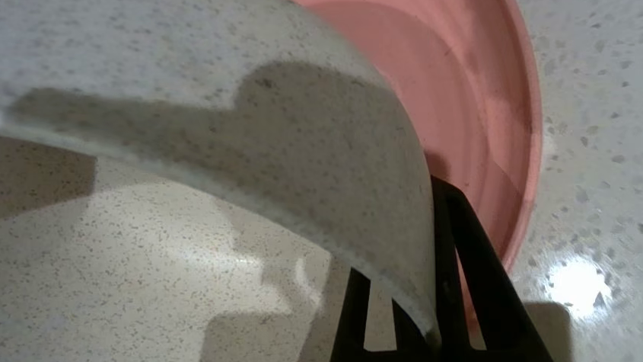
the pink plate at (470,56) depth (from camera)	17.9 cm
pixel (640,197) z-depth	16.8 cm
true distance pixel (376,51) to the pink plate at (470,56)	3.6 cm
